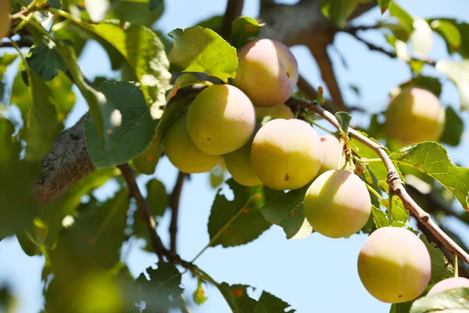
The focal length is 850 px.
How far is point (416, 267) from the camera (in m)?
0.411
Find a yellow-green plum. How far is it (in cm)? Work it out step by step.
Position in the image: (394, 265)
Edge pixels: (378, 228), (409, 300)
Span in the image = √((409 - 378)² + (300 - 228)²) = 78 px
Real span ≈ 3.8 cm
Distance = focal length · real span / span in the image = 850 · 3.8 / 78 = 41.4 cm
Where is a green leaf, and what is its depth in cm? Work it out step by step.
Position in the image: (90, 96)
Edge pixels: (62, 44), (108, 148)
Span in the image = √((108 - 62)² + (148 - 44)²) = 114 px
Real span ≈ 5.4 cm
Distance = focal length · real span / span in the image = 850 · 5.4 / 114 = 40.3 cm
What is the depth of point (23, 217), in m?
0.247
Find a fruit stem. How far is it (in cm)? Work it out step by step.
Position in the image: (390, 207)
Edge pixels: (390, 189), (390, 225)
Span in the image = 225 - 189 = 36 px
Real span ≈ 1.8 cm
Distance = focal length · real span / span in the image = 850 · 1.8 / 36 = 42.5 cm
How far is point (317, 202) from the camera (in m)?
0.442
